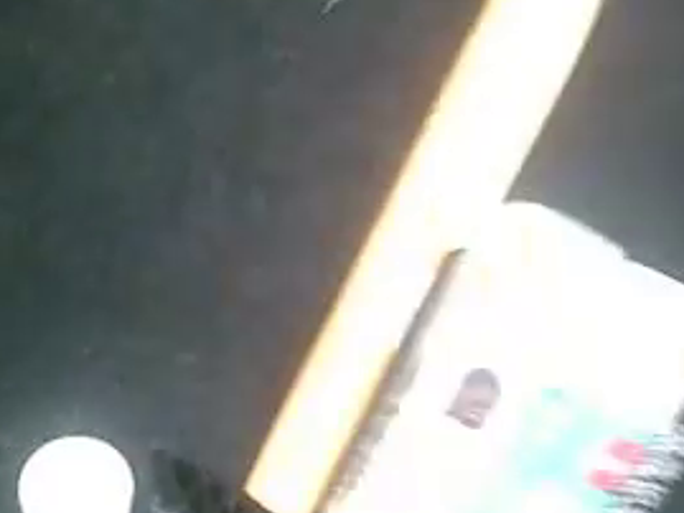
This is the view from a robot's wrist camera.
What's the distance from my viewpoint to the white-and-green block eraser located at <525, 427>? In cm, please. I'd say 21.3 cm.
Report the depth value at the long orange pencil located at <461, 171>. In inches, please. 8.1 in, roughly.
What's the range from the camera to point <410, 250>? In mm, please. I'd say 205 mm.
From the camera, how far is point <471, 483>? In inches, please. 8.3 in, roughly.
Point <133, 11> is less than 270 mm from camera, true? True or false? true
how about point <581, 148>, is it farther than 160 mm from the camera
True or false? true
